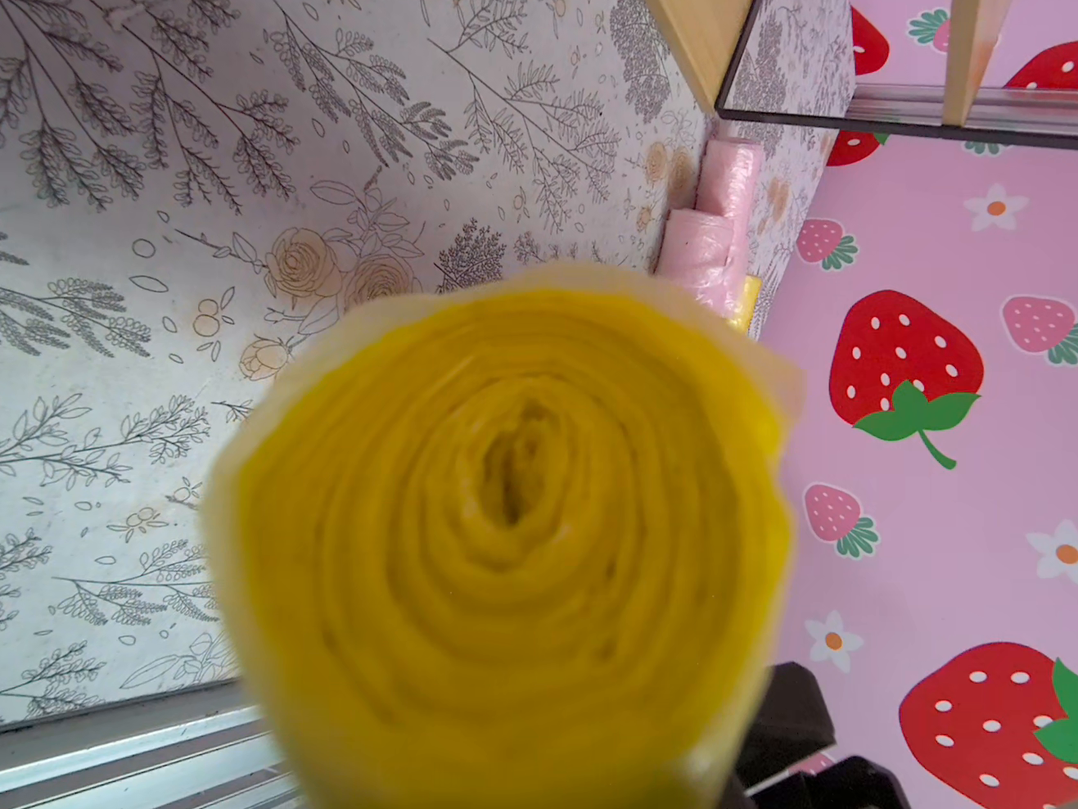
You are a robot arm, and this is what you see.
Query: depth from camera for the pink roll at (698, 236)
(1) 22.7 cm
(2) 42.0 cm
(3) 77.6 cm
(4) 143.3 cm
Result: (2)
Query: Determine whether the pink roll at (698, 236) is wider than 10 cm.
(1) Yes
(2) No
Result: (2)
